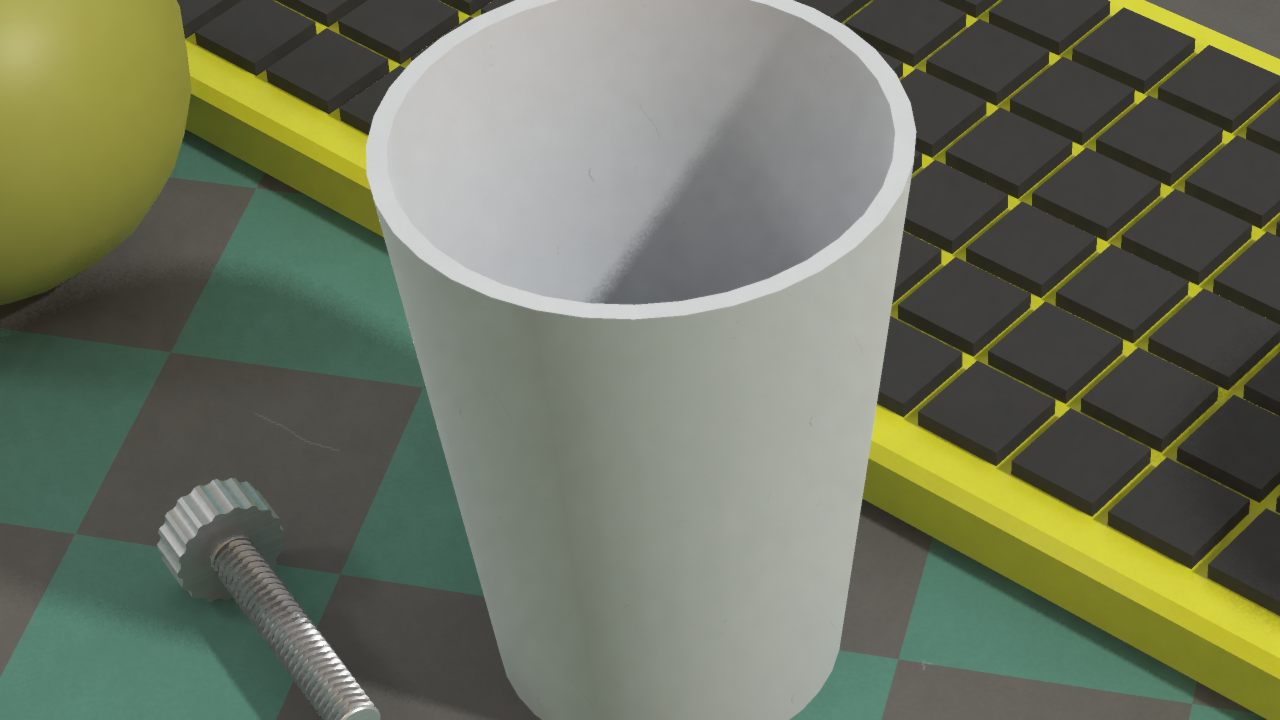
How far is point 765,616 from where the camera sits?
55.1 centimetres

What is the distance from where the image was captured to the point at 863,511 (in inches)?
24.04

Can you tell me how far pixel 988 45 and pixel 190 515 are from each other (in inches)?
7.10

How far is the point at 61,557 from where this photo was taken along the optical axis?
0.611 m

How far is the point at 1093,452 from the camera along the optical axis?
59.4 cm

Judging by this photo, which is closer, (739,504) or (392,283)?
(739,504)

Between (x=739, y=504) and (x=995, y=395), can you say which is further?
(x=995, y=395)

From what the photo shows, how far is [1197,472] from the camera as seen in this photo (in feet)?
1.947

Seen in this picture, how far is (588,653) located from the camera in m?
0.555

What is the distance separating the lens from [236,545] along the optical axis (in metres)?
0.593

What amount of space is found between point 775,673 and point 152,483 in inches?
4.81

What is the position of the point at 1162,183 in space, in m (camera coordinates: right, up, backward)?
(0.092, 0.031, -0.649)

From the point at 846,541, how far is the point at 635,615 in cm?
3.7

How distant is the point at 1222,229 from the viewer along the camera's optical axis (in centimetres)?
63.4

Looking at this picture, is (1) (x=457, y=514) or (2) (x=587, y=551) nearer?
(2) (x=587, y=551)

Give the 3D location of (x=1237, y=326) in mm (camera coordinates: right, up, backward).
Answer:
(100, 6, -615)

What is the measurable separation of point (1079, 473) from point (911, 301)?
0.164ft

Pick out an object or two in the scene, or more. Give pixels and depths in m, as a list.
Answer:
- cup (664,423): 0.512 m
